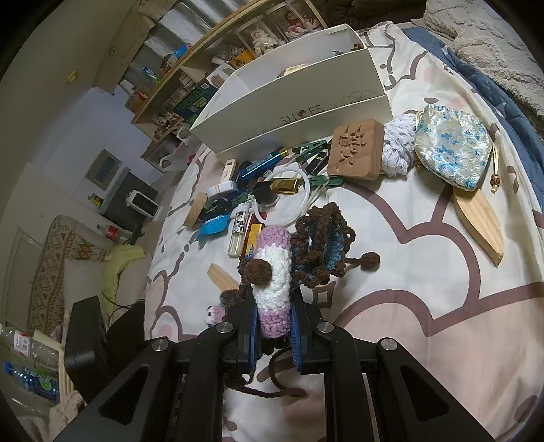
1. Between the white shoe box @ (289,112) and pixel (443,320), which is nearer the lens?
Pixel (443,320).
2. distance camera pixel (213,394)
In centimetres, please. Say it as you would aloud.
Four centimetres.
3. Please tell me the depth of the carved wooden block @ (355,149) as seen from the camera. In centimetres, please. Say it as you would aloud.
Nineteen centimetres.
